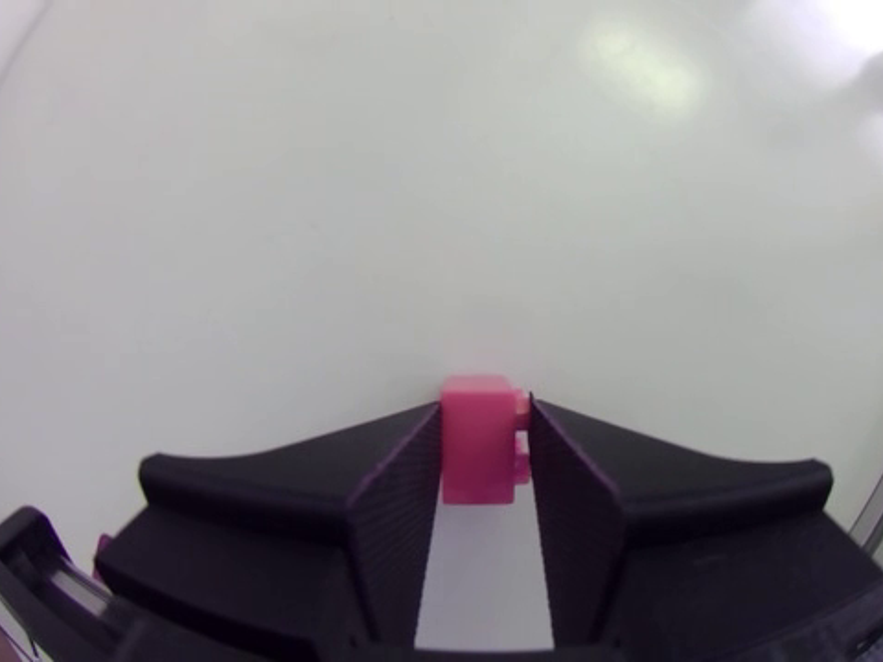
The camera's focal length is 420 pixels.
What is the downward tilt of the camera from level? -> 83°.
